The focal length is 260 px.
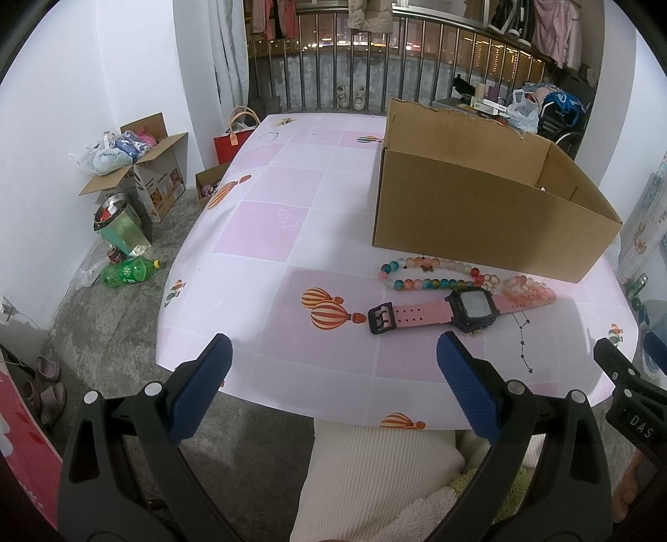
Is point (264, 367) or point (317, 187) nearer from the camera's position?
point (264, 367)

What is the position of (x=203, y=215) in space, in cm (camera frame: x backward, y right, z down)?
(-34.5, -19.8, -7.6)

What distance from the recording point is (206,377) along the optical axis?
0.256ft

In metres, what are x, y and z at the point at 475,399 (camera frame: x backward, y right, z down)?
(-0.068, 0.047, 0.045)

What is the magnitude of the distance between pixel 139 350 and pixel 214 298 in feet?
2.31

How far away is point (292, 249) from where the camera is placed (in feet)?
0.89

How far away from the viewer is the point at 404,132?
1.173ft

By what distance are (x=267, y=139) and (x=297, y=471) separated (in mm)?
761

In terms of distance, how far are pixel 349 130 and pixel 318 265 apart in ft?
1.26

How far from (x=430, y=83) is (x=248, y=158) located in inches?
86.49

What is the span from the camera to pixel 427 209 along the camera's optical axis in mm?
217

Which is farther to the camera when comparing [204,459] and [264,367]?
[204,459]

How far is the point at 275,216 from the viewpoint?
30.7 centimetres

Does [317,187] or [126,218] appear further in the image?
[126,218]

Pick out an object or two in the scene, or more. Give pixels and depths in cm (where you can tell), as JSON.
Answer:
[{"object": "green bottle", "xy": [129, 271], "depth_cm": 75.8}, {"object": "pink-strapped digital watch", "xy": [455, 311], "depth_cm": 20.5}, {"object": "multicoloured bead bracelet", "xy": [425, 275]}, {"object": "metal bin", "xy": [119, 225], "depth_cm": 76.9}, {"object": "pink tablecloth", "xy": [267, 234], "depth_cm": 28.8}, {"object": "open cardboard box", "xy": [492, 217], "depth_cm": 20.2}]

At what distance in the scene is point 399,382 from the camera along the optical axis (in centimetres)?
18.3

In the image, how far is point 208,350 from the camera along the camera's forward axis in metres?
0.09

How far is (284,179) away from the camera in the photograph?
36.3cm
